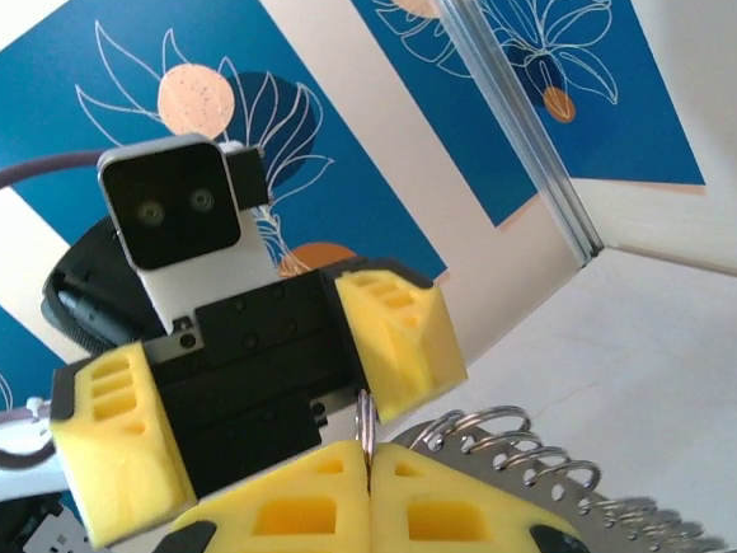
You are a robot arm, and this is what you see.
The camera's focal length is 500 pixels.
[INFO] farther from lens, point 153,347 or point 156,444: Point 153,347
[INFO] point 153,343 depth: 18.2cm
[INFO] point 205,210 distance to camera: 18.4cm
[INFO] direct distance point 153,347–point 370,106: 63.8cm
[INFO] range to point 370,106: 74.9cm
